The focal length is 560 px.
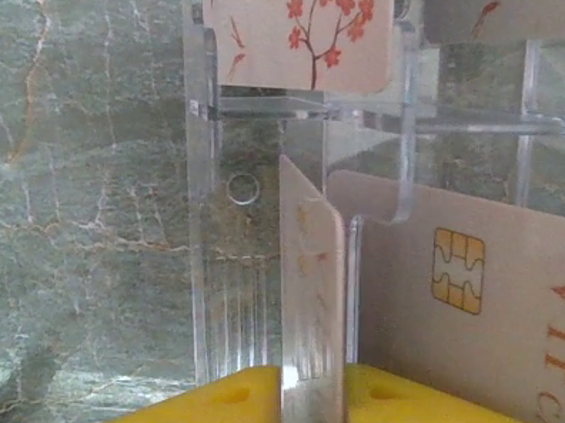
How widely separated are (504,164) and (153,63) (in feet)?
0.27

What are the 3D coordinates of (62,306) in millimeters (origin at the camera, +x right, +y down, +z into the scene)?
(-48, 21, 125)

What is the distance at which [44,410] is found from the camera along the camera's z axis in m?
0.13

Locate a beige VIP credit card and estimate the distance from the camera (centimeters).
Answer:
(530, 328), 7.2 centimeters

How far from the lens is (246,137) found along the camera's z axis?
0.391ft

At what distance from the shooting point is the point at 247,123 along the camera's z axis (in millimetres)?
119

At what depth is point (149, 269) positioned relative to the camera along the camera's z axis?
12.5 centimetres

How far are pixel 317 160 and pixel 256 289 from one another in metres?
0.03

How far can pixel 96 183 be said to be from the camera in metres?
0.12

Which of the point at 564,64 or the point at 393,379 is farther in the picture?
the point at 564,64

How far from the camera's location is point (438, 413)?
74 millimetres

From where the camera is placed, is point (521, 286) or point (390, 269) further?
point (390, 269)

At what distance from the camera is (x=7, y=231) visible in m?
0.12

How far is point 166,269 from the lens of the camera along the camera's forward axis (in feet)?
0.41

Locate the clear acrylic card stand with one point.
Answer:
(472, 114)

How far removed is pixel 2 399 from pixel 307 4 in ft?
0.36

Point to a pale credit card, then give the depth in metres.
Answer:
(313, 271), 0.091 metres

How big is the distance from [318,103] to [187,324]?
0.190ft

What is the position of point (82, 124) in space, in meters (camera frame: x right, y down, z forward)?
(-0.041, -0.018, 0.116)

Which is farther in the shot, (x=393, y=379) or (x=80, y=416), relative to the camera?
(x=80, y=416)
